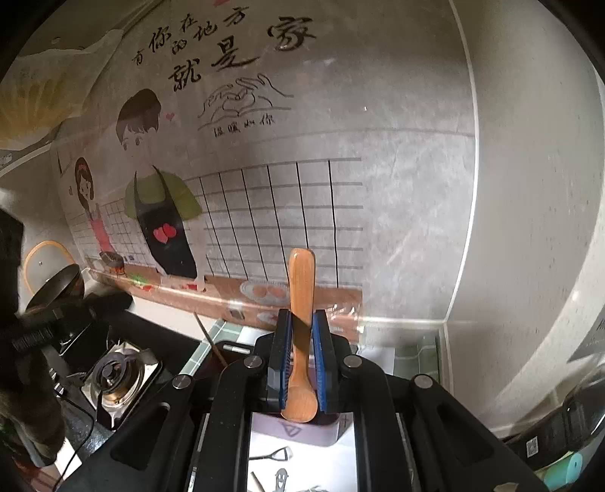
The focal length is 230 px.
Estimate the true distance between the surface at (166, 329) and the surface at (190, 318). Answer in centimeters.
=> 7.0 centimetres.
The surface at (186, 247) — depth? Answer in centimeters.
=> 42.1 centimetres.
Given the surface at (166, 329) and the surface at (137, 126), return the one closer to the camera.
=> The surface at (137, 126).
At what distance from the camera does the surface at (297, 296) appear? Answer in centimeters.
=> 11.8 centimetres.
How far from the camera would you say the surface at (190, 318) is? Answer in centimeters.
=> 50.5 centimetres.
